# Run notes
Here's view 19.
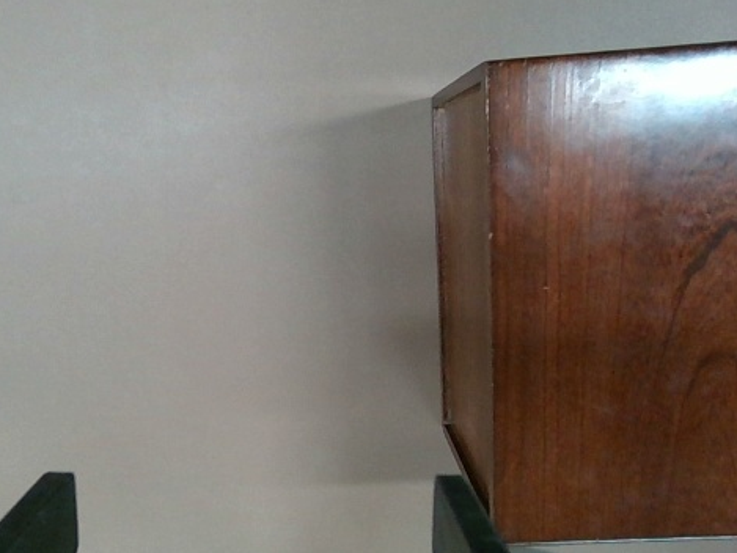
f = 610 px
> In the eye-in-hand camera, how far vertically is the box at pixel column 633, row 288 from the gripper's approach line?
3.3 cm up
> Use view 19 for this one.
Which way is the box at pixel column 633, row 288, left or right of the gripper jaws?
Right
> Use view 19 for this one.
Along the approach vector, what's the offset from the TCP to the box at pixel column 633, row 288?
24.7 cm
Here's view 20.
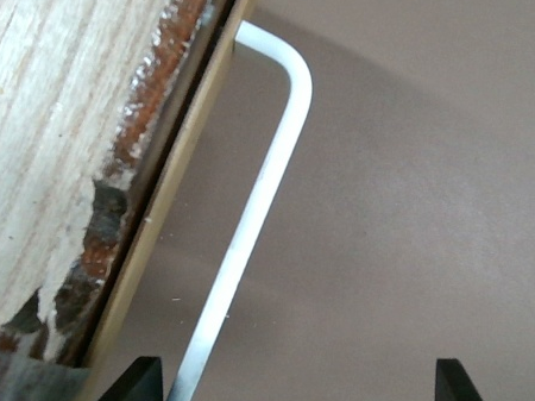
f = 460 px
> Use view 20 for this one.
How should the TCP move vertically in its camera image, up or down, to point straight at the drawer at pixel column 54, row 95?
Up
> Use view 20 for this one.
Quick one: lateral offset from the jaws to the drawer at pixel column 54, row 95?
5.3 cm left
